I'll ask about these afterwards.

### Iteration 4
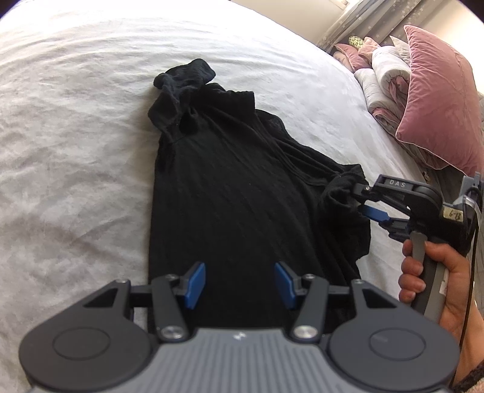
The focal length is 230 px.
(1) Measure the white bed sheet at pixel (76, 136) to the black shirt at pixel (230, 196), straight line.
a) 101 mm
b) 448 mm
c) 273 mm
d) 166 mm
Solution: d
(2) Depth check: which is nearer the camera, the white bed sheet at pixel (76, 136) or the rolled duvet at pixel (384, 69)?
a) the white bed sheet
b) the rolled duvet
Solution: a

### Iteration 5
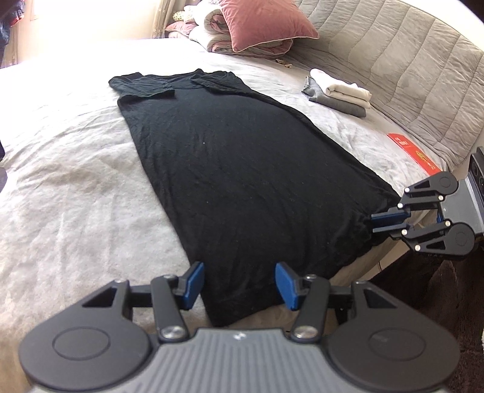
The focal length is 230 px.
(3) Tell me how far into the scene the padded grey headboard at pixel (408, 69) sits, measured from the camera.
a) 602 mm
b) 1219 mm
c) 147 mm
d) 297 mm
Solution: a

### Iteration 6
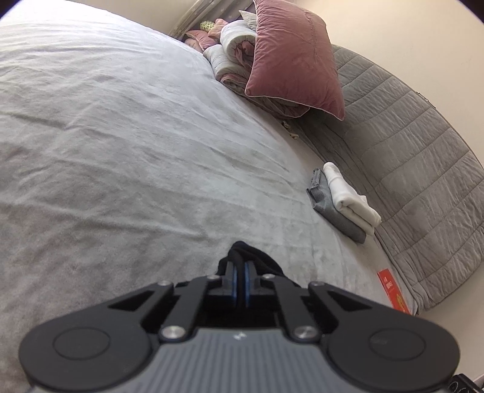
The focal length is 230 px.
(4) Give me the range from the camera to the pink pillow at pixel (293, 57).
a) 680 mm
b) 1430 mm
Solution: a
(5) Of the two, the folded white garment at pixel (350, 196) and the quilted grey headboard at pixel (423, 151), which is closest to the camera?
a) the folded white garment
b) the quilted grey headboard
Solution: a
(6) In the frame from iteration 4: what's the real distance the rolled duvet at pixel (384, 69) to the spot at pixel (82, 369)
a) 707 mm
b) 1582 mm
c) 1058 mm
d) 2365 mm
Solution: c

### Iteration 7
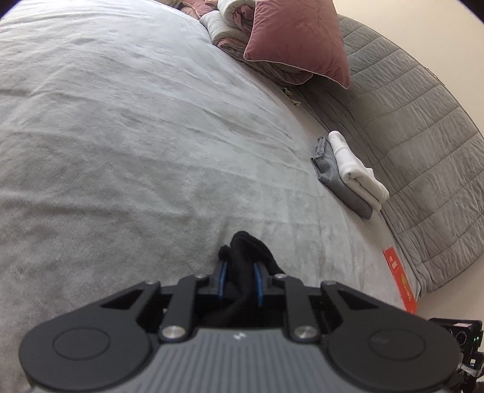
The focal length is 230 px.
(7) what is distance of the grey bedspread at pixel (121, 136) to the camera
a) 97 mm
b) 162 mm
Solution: b
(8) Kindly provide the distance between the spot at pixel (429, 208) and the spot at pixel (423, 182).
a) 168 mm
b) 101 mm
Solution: b
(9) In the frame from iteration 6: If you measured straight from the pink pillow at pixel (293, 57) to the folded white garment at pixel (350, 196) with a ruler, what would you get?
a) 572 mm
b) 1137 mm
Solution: a
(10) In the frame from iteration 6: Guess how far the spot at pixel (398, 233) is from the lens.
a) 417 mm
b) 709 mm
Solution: b
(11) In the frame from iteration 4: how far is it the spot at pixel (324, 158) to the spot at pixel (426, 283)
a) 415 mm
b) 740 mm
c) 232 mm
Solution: c
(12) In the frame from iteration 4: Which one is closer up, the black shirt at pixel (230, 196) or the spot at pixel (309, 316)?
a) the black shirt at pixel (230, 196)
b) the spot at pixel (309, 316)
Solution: b
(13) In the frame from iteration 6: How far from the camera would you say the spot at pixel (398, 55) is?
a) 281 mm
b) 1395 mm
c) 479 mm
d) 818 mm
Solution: d
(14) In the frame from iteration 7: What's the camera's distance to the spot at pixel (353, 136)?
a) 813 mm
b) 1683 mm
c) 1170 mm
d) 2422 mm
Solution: a
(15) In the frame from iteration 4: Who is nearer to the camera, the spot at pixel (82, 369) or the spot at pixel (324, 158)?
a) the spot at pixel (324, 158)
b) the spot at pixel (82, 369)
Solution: b
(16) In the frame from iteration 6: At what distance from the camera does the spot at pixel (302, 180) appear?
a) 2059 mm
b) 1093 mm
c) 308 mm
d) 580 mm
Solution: d
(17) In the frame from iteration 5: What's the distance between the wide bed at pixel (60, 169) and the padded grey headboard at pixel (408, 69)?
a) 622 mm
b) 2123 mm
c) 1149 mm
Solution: c
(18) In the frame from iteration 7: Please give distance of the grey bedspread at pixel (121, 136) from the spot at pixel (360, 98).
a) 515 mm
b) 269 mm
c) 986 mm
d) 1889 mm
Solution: c
